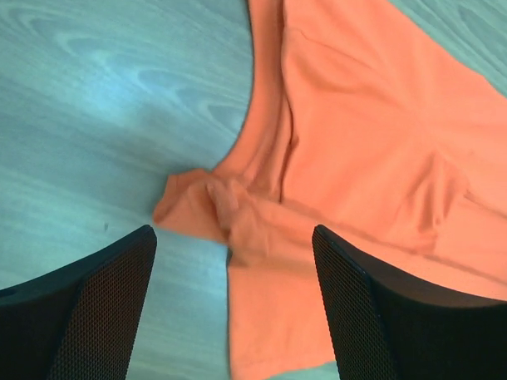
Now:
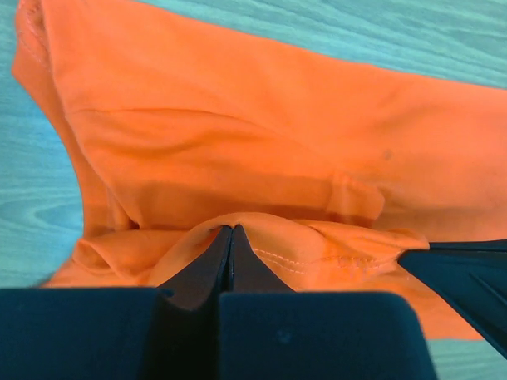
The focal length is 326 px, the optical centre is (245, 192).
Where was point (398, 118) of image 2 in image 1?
[483, 128]
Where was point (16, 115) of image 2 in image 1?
[226, 18]
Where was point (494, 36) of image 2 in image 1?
out of view
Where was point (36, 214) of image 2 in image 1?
[208, 106]
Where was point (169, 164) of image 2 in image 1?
[328, 101]
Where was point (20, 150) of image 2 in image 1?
[218, 47]
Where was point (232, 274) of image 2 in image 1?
on the gripper
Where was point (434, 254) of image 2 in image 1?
moved
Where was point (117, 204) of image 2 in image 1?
[282, 118]
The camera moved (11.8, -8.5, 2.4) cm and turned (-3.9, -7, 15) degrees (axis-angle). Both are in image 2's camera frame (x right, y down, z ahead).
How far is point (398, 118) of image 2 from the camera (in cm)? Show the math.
Same point in image 1: (483, 128)
Lens distortion: small
With the camera's turn undone = (483, 128) rotated by (3.9, 7, -15) degrees = (525, 24)
Disparity in x = 525 - 398 = 127 px
Pixels from centre = 525 - 245 = 280 px
Depth = (focal length · move right - pixels from centre · move ahead) / disparity = (326 · 11.8 - 280 · 2.4) / 127 = (3846.8 - 672) / 127 = 3174.8 / 127 = 25.0 cm
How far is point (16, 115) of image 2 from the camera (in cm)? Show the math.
Same point in image 1: (226, 18)
Lens distortion: small
With the camera's turn undone = (226, 18) rotated by (3.9, 7, -15) degrees = (217, -4)
Disparity in x = 217 - 16 = 201 px
Pixels from centre = 217 - 245 = -28 px
Depth = (focal length · move right - pixels from centre · move ahead) / disparity = (326 · 11.8 - (-28) · 2.4) / 201 = (3846.8 - (-67.2)) / 201 = 3914 / 201 = 19.5 cm
